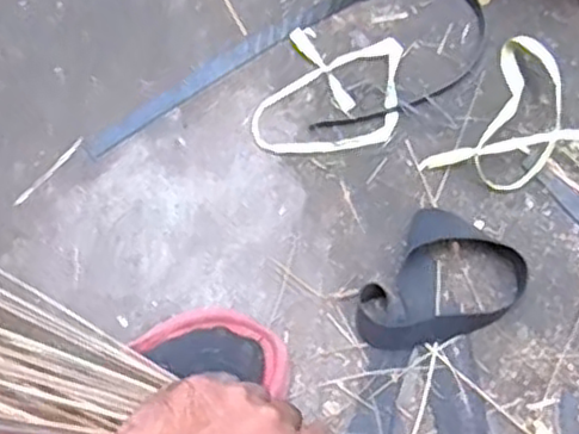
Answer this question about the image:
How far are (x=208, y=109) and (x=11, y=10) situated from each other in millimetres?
176

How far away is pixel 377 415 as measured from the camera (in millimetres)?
558

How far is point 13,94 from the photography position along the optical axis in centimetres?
62.4

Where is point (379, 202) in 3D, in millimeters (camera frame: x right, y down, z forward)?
(66, -11, 589)

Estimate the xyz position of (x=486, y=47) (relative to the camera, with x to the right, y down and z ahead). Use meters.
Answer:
(0.150, -0.129, 0.608)

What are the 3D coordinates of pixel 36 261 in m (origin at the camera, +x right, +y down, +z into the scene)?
(-0.183, 0.032, 0.593)

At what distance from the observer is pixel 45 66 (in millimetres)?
628

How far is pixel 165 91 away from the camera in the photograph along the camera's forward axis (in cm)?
61.7

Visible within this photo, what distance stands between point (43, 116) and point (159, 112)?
0.087m

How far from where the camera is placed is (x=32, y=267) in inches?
23.33

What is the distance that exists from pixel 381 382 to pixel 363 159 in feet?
0.533

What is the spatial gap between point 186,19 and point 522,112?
10.46 inches

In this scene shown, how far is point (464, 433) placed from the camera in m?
0.548

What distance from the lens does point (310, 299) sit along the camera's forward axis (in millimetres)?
579

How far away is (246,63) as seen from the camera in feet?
2.034

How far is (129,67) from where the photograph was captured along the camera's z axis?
620 mm

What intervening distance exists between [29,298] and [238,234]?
16.1 cm

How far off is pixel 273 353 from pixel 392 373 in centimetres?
8.4
